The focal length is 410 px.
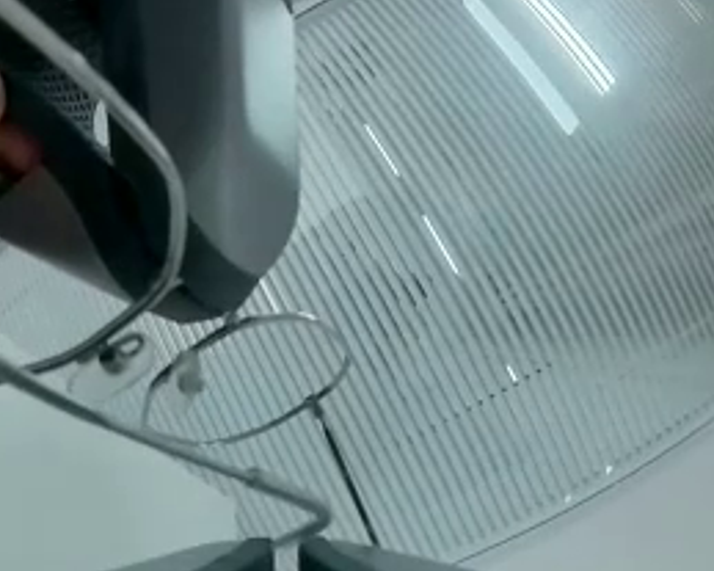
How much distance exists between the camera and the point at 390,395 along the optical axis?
679 millimetres

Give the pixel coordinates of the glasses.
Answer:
(249,379)

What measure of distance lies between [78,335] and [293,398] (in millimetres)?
471

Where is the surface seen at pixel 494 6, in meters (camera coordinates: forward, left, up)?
(0.751, -0.279, 0.539)

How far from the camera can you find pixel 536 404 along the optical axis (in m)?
0.66

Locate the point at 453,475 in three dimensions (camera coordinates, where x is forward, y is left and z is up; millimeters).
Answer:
(653, -167, -309)

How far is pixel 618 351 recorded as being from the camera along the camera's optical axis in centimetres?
65.1

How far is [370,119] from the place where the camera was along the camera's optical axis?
0.74m

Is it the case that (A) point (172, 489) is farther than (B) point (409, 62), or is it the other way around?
(B) point (409, 62)

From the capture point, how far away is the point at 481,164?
2.328ft

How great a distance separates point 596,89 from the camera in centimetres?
71.3

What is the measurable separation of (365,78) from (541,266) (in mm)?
450

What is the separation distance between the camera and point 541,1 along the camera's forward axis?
2.438 feet

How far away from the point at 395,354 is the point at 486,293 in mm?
177

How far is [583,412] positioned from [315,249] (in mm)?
521

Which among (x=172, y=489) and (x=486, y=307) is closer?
(x=172, y=489)

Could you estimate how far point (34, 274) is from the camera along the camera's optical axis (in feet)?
2.49
